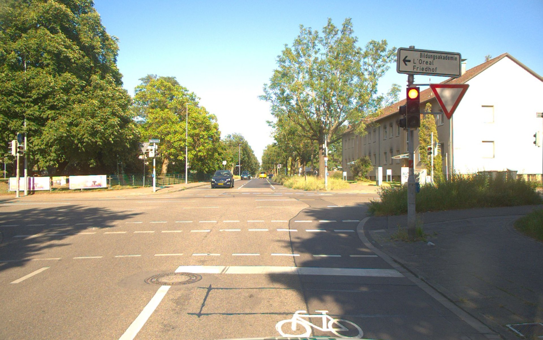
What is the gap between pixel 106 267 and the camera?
7.18 m

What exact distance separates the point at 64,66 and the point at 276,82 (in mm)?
16365

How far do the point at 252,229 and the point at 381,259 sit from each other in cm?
429

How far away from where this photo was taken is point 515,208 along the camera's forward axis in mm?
12846

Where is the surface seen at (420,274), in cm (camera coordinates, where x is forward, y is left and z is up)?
(678, -214, -151)

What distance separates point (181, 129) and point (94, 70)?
58.5 feet

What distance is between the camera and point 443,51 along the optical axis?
32.3 feet

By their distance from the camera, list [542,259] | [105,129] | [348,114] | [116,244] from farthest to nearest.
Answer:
[348,114]
[105,129]
[116,244]
[542,259]

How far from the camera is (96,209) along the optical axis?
18.3 meters

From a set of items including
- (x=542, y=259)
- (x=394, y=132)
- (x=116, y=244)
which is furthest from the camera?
(x=394, y=132)

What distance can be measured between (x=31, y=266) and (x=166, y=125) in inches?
1725

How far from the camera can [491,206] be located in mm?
14004

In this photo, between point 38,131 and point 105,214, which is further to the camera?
point 38,131

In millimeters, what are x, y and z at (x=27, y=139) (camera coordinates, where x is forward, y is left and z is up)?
(29421, 16036, 1716)

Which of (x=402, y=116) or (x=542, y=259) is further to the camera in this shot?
(x=402, y=116)

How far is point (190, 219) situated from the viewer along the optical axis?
45.9 ft

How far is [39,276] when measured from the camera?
6.76 m

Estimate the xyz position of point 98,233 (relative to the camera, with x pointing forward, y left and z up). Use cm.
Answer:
(1133, 439, -155)

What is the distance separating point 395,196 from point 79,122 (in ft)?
68.0

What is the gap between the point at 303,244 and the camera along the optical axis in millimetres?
9341

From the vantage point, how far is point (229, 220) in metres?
13.4

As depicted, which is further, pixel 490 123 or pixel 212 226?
pixel 490 123

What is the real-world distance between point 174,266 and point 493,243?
234 inches
